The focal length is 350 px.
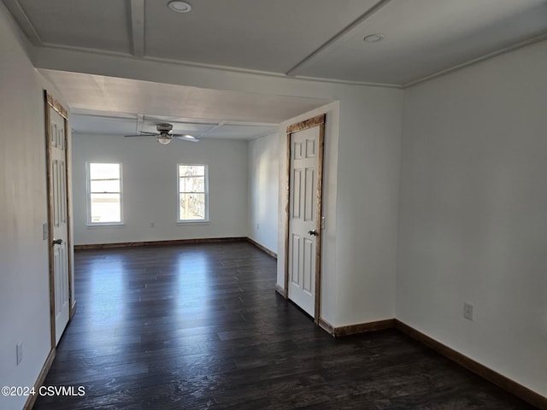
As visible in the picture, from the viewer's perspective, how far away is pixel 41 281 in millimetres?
2588

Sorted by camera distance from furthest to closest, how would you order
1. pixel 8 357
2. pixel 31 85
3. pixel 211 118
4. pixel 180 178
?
pixel 180 178
pixel 211 118
pixel 31 85
pixel 8 357

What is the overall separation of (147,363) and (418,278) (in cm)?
248

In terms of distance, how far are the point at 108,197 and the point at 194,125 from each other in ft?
9.94

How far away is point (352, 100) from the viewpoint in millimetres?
3324

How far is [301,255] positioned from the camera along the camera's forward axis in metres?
4.07

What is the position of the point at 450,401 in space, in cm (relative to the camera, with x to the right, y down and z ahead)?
(120, 133, 241)

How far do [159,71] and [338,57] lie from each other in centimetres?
135

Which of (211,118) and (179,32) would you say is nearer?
(179,32)

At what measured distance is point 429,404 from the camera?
237 centimetres

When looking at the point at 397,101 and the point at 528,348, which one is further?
the point at 397,101

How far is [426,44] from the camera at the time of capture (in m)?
2.35

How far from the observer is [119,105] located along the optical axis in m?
3.53

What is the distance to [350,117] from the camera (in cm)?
332

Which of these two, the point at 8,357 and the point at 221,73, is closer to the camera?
the point at 8,357

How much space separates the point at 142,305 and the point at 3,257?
246 centimetres

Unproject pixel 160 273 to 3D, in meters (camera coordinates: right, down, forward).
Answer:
(-1.76, 1.07, 5.52)

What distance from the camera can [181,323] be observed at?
3.63m

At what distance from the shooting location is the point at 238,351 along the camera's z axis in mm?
3049

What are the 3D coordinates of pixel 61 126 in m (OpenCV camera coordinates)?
(-2.04, -0.75, 3.41)

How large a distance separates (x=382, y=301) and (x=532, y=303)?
4.60 ft

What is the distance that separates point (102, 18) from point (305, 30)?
1169mm

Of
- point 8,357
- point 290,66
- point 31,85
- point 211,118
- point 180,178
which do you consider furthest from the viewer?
point 180,178
